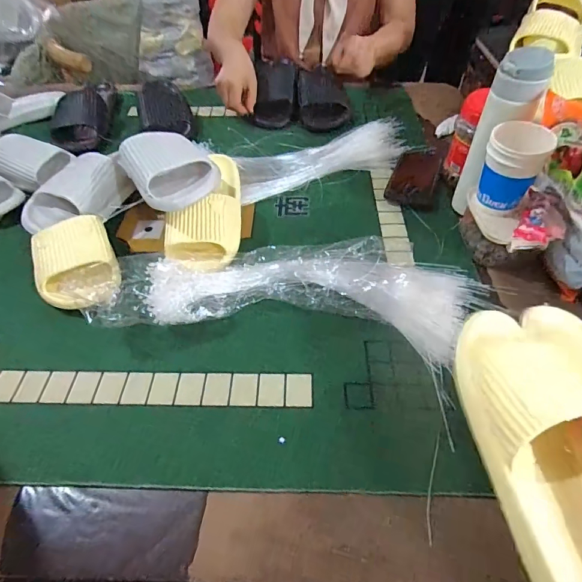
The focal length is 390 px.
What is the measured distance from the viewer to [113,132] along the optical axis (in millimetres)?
841

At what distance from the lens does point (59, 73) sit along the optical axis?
111.4cm

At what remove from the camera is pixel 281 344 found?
1.711ft

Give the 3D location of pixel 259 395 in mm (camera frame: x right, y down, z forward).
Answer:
(-36, 118, 442)

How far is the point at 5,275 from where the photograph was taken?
0.627m

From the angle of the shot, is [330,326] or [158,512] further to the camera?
[330,326]

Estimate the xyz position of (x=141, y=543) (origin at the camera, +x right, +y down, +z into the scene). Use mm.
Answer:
(-137, 231, 358)

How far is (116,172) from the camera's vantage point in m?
0.616

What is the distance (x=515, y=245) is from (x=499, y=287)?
0.201ft

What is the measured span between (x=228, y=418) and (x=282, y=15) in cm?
102.5

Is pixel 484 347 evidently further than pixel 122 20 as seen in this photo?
No

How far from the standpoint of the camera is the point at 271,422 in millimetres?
422

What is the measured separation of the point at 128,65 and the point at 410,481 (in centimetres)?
165.5

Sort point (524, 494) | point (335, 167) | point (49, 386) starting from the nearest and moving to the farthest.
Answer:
point (524, 494) < point (49, 386) < point (335, 167)

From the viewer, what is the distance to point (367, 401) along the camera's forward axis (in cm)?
43.1

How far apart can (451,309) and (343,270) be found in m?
0.139

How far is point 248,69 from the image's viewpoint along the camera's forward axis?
82.4cm

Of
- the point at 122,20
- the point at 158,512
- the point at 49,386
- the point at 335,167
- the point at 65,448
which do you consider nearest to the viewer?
the point at 158,512

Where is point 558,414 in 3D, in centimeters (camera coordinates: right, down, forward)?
(20.1, 9.3, 29.4)

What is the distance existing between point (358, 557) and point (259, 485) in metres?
0.108

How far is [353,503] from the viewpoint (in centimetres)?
36.8

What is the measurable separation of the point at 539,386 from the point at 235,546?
0.975 feet

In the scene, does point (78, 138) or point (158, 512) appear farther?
point (78, 138)
